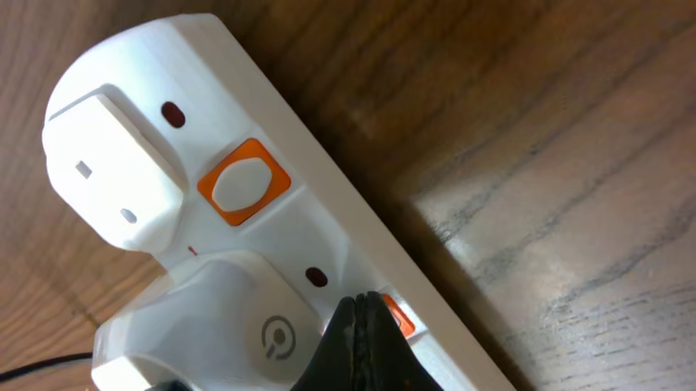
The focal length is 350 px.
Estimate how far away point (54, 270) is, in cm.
18.4
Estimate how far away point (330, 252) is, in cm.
9.5
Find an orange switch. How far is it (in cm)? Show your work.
Location: (247, 180)
Endpoints: (223, 159), (264, 207)
Apparent size = √((264 − 223)² + (207 − 159)²) = 63 px
Actual size ≈ 1.6 cm
Distance from the camera = focal length × actual size / apparent size = 350 × 1.6 / 63 = 8.9 cm
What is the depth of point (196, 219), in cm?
9.9
